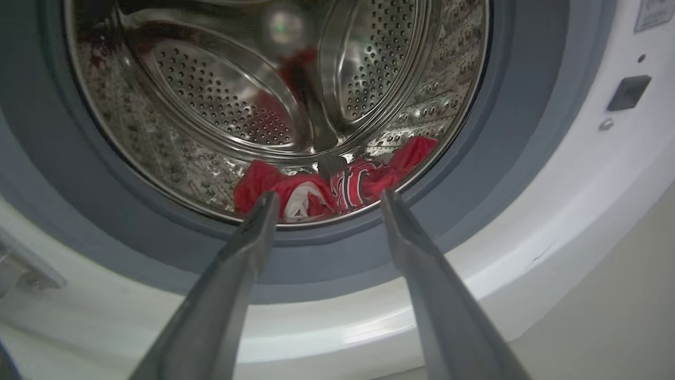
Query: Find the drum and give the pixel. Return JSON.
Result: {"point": [226, 105]}
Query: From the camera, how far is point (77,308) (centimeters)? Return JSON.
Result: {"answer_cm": 19.9}
